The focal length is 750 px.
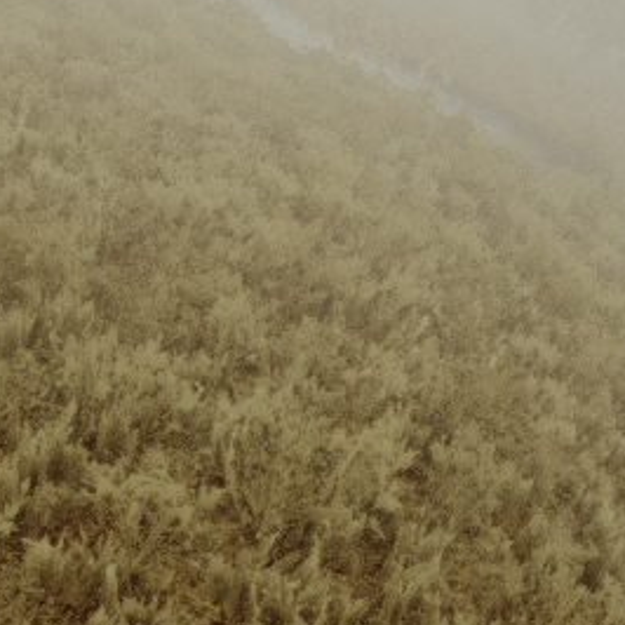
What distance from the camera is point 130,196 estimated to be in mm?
6119

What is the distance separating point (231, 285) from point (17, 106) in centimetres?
307

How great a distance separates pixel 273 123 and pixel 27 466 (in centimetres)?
664

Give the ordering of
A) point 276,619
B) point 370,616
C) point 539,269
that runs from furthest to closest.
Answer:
1. point 539,269
2. point 370,616
3. point 276,619

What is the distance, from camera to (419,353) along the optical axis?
5.90 meters

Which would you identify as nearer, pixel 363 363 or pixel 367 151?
pixel 363 363

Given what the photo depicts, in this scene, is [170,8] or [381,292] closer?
[381,292]

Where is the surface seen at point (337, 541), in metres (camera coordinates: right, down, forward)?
(0.16, 1.24, 4.33)

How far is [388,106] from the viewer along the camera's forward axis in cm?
1124

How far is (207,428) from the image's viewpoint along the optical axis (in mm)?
4662

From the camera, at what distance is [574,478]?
5335 mm

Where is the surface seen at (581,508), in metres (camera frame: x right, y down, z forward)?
(1.91, 1.37, 5.27)

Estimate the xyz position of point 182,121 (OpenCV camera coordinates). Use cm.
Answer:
(-142, -216, 848)

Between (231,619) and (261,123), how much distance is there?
6893 millimetres

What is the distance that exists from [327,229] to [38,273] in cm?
301

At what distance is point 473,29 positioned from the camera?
2902cm

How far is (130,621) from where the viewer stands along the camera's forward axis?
366cm

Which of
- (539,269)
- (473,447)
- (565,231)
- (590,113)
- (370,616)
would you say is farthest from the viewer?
(590,113)

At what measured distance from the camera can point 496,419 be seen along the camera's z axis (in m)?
5.21

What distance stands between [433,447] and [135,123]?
14.6ft

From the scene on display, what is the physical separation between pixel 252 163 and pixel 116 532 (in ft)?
15.0

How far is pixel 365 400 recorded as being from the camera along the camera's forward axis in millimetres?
5767

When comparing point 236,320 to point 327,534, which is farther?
point 236,320
